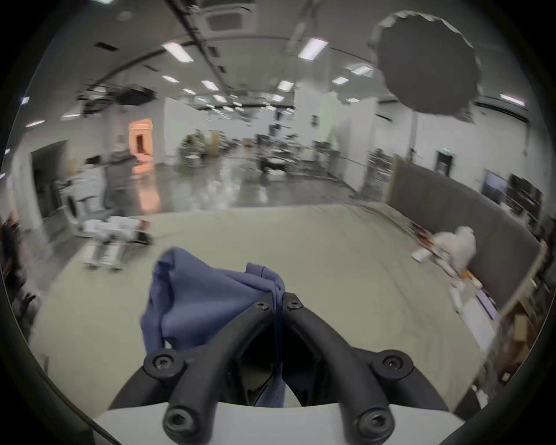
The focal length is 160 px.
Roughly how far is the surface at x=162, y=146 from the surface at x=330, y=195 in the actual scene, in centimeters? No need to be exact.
647 cm
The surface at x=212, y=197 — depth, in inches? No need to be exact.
104 in
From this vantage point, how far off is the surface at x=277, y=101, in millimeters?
5868 mm
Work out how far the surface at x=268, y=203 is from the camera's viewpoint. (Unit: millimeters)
2332 mm
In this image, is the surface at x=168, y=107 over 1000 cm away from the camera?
no
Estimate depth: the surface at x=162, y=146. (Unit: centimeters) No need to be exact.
499 cm
